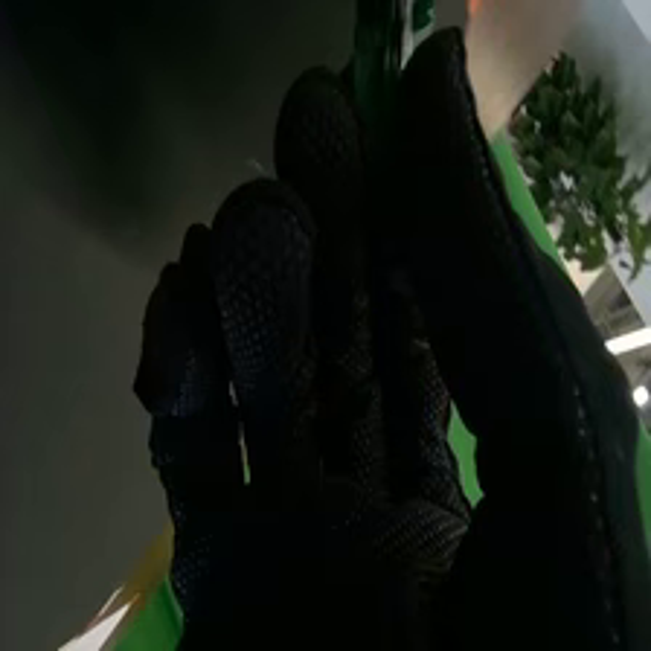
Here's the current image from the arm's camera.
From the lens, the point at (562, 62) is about 219.4 centimetres away.
